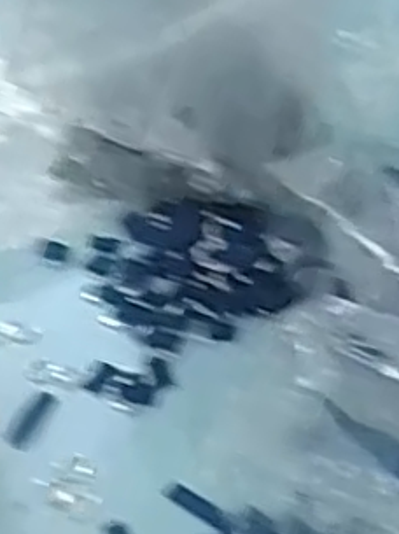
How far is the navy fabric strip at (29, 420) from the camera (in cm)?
63.0
